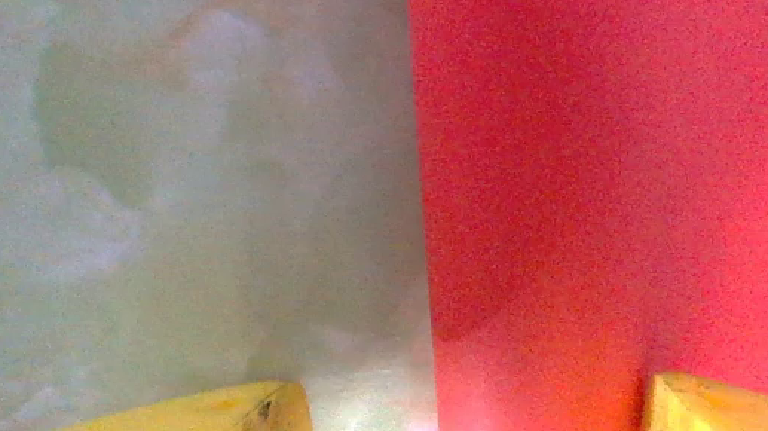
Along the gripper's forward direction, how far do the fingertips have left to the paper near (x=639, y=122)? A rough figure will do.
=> Roughly 1 cm ahead of the tips.
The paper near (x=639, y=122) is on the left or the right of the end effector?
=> That's right.
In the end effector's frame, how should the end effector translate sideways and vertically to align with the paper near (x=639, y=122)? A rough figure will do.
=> It's 3 cm to the right and 4 cm up in the gripper's frame.
